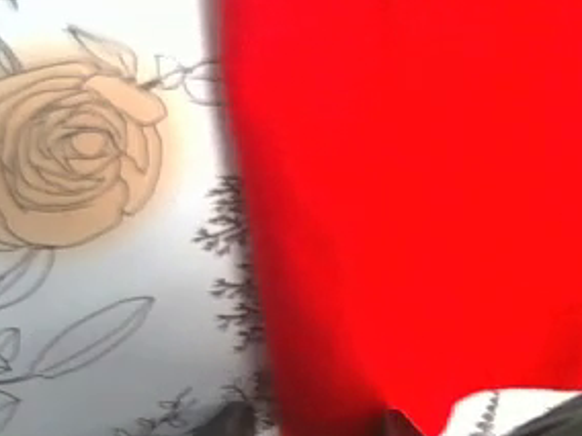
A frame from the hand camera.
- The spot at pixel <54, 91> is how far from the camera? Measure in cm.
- 9.8 cm
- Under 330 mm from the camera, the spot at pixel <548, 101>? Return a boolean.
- True
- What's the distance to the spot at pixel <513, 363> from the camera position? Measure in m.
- 0.170 m
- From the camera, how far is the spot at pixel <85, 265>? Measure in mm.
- 113 mm
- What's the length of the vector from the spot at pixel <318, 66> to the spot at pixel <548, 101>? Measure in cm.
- 4.8 cm
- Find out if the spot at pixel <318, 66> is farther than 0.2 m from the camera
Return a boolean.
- False
